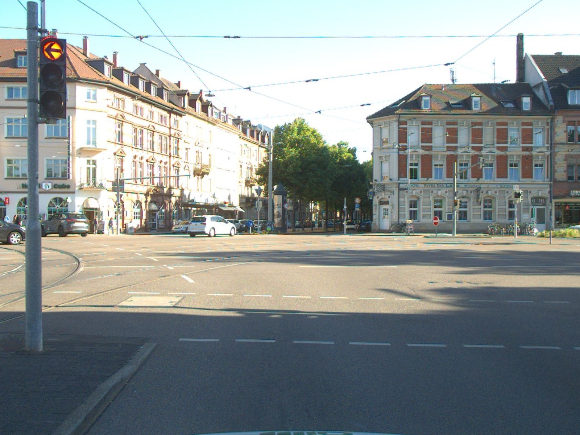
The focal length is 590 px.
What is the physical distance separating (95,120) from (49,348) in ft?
181

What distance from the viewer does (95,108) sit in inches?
2265

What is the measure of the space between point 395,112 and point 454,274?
44070 mm

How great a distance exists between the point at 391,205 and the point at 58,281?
48.2 metres

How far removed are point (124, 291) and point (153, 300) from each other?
145cm

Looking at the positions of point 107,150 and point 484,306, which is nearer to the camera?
point 484,306

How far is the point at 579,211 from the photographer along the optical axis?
61.2 metres

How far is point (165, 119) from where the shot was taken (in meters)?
71.8

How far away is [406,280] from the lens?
44.7 ft

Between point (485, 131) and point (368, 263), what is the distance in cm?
4523

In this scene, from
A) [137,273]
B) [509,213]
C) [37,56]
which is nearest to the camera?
[37,56]

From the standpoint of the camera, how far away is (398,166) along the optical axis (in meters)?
58.1

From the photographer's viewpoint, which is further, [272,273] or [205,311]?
[272,273]

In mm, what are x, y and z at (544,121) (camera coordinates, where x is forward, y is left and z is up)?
(58815, -25303, 9049)

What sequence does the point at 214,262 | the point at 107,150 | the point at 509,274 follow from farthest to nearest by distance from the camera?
1. the point at 107,150
2. the point at 214,262
3. the point at 509,274

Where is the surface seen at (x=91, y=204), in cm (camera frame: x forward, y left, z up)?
(5671, 1940, 124)

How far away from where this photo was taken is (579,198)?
59.0 metres

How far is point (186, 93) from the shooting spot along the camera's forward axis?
77.0 meters

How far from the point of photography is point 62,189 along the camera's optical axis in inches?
2228

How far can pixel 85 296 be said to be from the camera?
33.8ft

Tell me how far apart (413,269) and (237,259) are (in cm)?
564

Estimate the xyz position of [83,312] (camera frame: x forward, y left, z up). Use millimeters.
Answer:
(8386, 2978, -1311)

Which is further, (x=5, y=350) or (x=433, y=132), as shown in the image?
(x=433, y=132)
